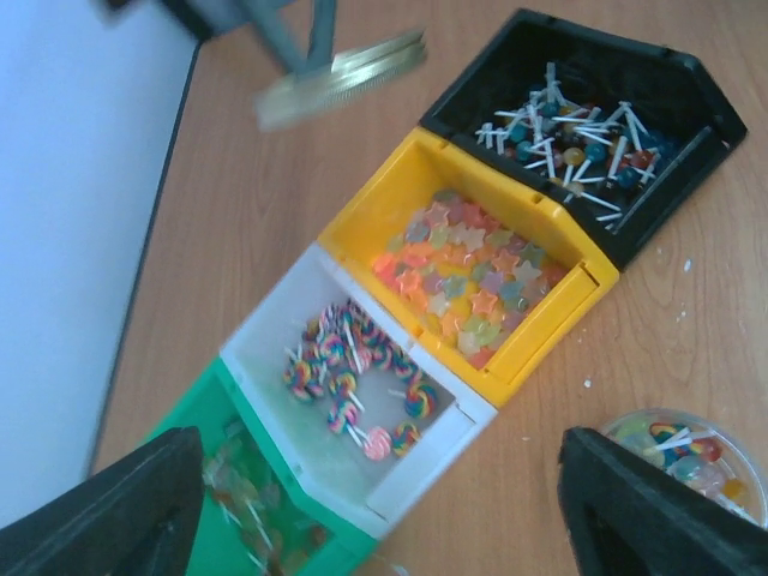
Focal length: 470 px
From the camera's view, is it false that the candies at x=485, y=304 is to the right of the gripper?
Answer:
no
Which side of centre would the black bin at x=702, y=101 appear on in a copy of this photo wrongly mirrored left-to-right twice, left or right?
Answer:
right
